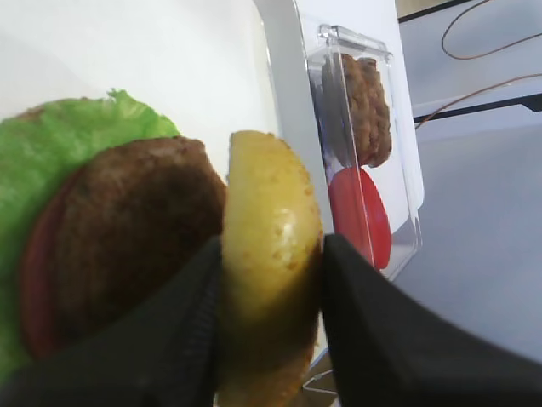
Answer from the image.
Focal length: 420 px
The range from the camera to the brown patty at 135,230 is 129 mm.
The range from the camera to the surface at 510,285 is 1482 mm.
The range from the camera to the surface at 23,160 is 128 mm.
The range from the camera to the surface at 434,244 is 1582 mm.
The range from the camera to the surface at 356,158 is 287 mm.
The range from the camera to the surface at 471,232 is 1499 mm.
